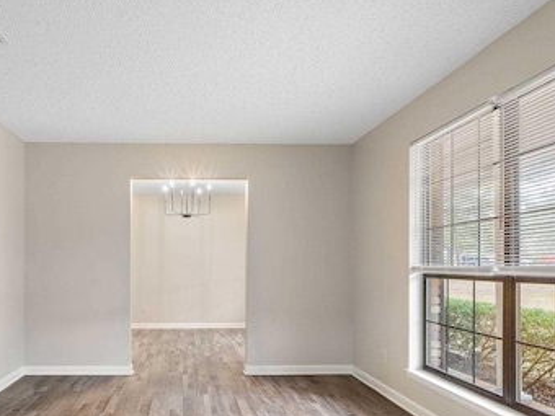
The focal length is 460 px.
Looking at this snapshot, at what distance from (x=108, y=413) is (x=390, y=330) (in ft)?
9.04

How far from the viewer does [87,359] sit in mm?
4870

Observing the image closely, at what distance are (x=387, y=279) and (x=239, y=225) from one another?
5181 millimetres

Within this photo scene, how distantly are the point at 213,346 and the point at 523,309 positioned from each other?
4858mm

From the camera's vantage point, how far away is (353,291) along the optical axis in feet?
18.2

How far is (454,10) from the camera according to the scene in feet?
9.57

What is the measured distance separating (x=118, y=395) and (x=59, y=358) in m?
1.21

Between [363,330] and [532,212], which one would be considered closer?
[532,212]

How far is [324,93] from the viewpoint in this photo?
4.04 metres

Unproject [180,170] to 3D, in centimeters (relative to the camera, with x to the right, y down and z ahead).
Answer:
(-116, -43, 531)

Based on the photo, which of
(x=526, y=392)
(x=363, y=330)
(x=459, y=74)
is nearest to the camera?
(x=526, y=392)

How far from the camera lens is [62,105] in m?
3.89

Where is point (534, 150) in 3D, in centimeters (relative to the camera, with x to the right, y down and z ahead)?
(144, -30, 304)

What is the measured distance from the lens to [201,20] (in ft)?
9.05

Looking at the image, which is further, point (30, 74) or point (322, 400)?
point (322, 400)

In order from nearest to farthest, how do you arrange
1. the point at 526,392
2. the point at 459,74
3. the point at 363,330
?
the point at 526,392
the point at 459,74
the point at 363,330

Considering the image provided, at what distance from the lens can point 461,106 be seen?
366 centimetres

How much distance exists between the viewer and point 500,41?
3.29 metres

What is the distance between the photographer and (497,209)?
333cm

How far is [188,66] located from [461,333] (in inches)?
114

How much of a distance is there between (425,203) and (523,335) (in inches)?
56.9

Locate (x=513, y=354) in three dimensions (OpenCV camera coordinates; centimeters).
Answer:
(146, 96, 315)

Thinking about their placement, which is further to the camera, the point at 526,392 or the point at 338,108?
the point at 338,108
